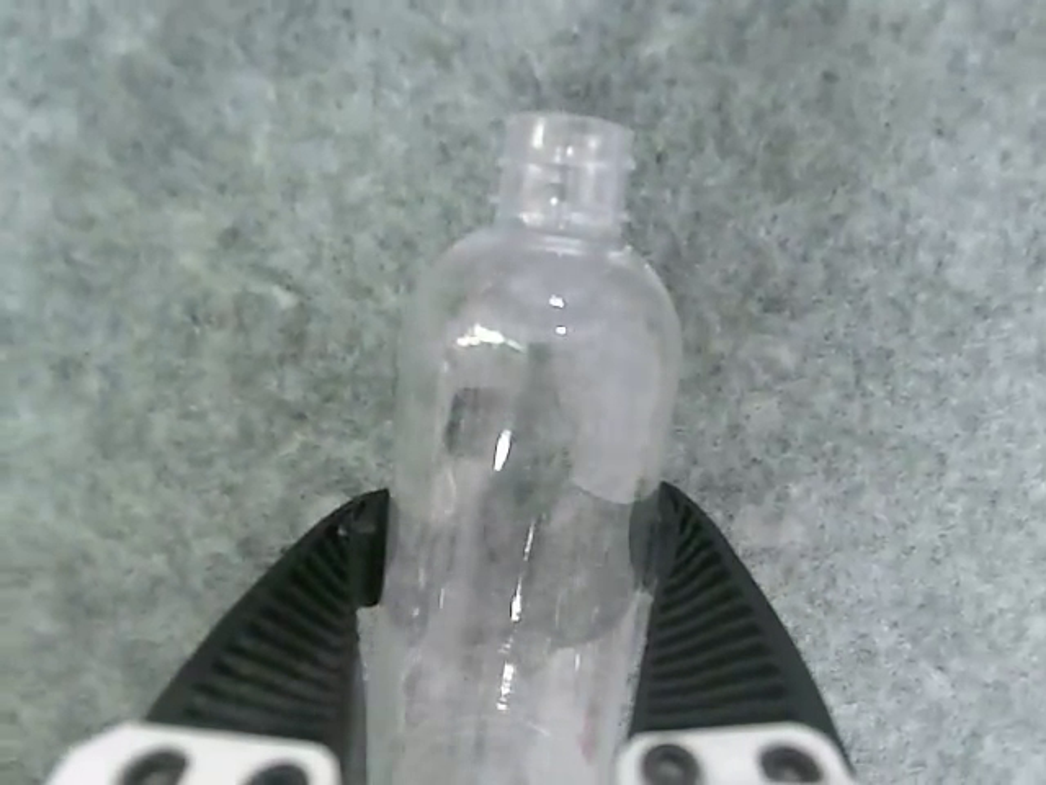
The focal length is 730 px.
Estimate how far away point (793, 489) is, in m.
0.147
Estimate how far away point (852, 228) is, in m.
0.137
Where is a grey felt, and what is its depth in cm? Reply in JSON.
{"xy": [234, 175], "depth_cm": 11.6}
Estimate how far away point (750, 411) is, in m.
0.142
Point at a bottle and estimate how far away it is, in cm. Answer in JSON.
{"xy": [540, 350], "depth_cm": 11.9}
